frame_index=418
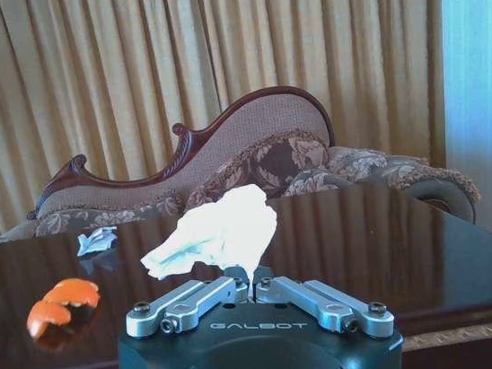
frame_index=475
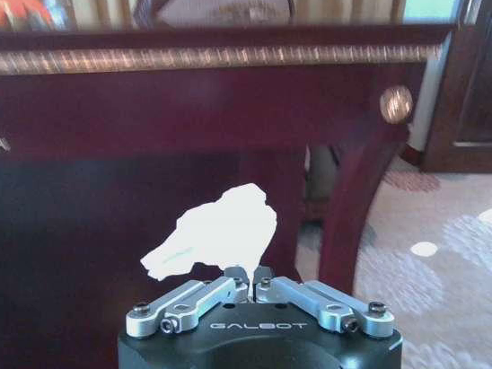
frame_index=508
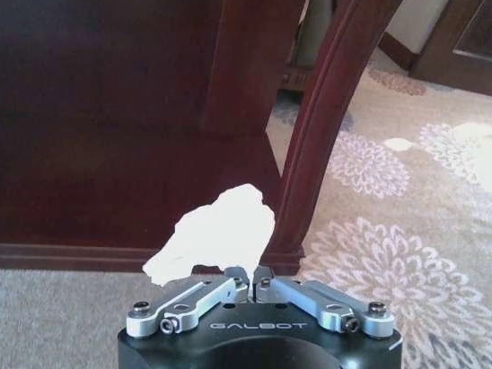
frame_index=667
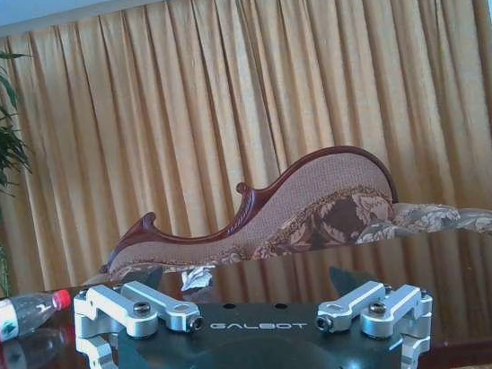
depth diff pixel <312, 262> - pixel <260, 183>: -1.8 meters
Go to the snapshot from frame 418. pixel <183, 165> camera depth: 1.9 meters
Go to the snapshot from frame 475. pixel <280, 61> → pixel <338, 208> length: 0.3 meters
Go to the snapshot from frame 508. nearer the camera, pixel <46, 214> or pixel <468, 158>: pixel <46, 214>
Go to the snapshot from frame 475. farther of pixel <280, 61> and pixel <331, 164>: pixel <331, 164>
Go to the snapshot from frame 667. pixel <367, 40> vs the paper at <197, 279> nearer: the paper at <197, 279>
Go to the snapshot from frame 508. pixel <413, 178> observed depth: 1.2 meters
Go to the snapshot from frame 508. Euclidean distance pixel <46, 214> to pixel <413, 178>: 1.1 meters
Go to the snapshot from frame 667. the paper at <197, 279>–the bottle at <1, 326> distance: 0.3 meters
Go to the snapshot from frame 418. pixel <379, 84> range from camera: 2.4 meters
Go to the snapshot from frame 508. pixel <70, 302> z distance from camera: 0.6 meters
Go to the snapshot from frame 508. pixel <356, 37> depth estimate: 0.5 meters
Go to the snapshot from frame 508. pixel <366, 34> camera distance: 0.5 meters
